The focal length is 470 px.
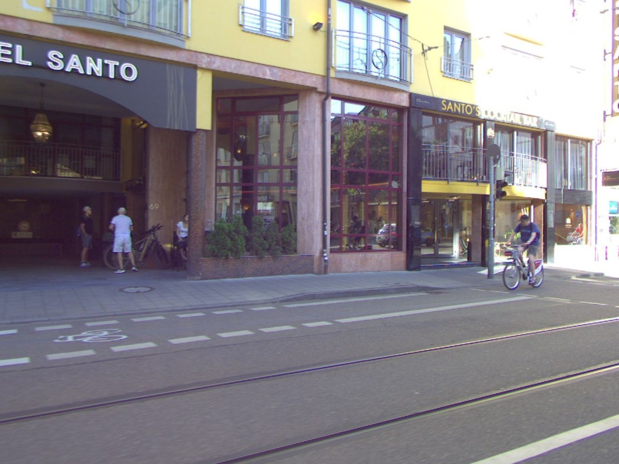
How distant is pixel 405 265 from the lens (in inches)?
589

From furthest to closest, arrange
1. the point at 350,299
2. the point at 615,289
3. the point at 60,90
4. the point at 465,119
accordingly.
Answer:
1. the point at 465,119
2. the point at 60,90
3. the point at 615,289
4. the point at 350,299

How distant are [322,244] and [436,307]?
16.4ft

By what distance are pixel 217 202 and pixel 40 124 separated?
5519 millimetres

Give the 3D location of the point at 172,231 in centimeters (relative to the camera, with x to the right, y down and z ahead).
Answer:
(-416, 0, 1417)

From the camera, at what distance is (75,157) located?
17080mm

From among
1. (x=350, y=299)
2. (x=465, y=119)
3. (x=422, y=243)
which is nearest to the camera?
(x=350, y=299)

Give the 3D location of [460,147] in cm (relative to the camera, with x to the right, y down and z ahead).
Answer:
(442, -241, 1405)

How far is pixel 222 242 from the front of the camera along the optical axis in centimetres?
1158

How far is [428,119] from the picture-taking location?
52.1 feet

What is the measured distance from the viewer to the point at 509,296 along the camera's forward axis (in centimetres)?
1018

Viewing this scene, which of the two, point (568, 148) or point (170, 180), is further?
point (568, 148)

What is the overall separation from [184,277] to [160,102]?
395 centimetres

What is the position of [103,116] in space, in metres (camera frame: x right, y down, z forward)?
(-7.44, -4.02, 16.70)

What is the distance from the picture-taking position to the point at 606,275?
14.6 meters

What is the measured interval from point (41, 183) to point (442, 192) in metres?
13.9

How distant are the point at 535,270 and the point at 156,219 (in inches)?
424

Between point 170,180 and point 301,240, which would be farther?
point 170,180

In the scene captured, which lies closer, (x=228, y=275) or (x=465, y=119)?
(x=228, y=275)

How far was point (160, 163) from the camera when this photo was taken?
14.4 m

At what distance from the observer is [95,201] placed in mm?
19293

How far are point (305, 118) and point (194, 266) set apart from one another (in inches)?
194

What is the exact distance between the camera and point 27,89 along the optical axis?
13763mm
